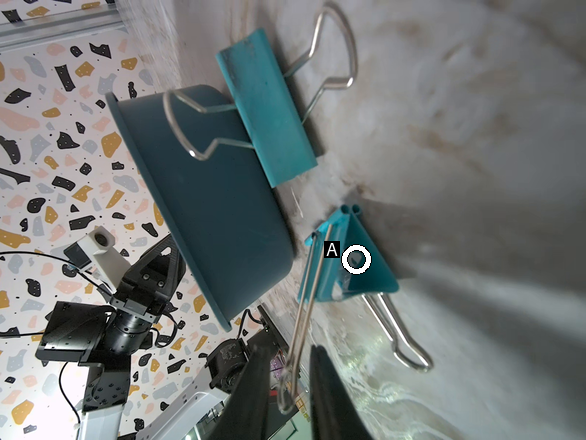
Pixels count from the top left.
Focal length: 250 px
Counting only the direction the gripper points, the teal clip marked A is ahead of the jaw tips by 1.4 centimeters.
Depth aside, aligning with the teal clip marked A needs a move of 2.4 centimeters to the right and 3.4 centimeters up.
